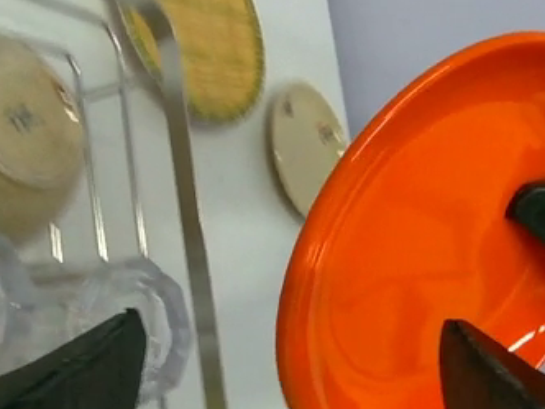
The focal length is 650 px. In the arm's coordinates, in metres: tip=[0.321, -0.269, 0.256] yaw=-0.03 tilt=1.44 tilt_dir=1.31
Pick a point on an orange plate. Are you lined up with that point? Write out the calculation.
Orange plate: at (407, 245)
Where the gripper would land if it went straight down: left of the image
Gap right in the image: about 0.050 m
Gap up in the image: about 0.040 m
Image right, in the arm's axes = (cos(yaw), sin(yaw)) = (cos(-0.03), sin(-0.03)) = (1.000, -0.030)
Image up, in the arm's axes = (-sin(yaw), cos(yaw)) = (0.030, 1.000)
Move = gap right * image right + gap up * image up = 0.050 * (1.000, -0.030) + 0.040 * (0.030, 1.000) = (0.051, 0.038) m
New position = tip + move = (0.321, -0.269) + (0.051, 0.038) = (0.372, -0.231) m
Length of the move = sqrt(0.051^2 + 0.038^2) = 0.064 m
Lined up (within 0.02 m)? 0.064 >= 0.02, so no
